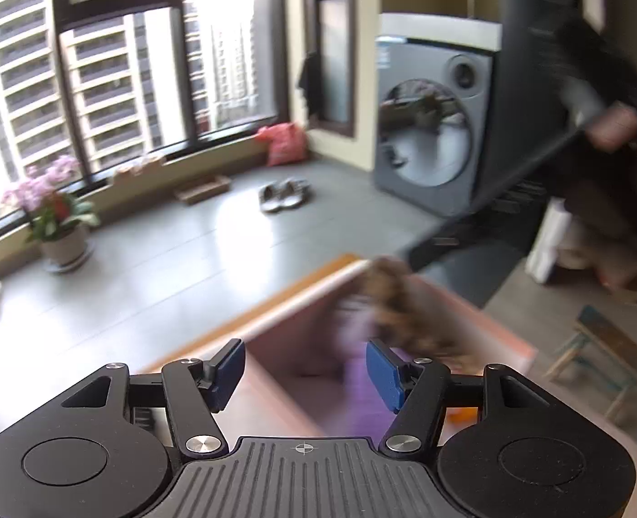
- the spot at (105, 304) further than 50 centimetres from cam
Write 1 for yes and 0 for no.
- 1
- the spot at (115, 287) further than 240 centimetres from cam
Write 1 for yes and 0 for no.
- 0
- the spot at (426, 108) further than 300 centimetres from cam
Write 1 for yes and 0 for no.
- 0
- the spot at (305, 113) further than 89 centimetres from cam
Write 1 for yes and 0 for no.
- 1
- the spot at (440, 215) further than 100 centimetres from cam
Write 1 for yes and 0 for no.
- 1
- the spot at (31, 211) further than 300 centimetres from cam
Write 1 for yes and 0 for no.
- 0
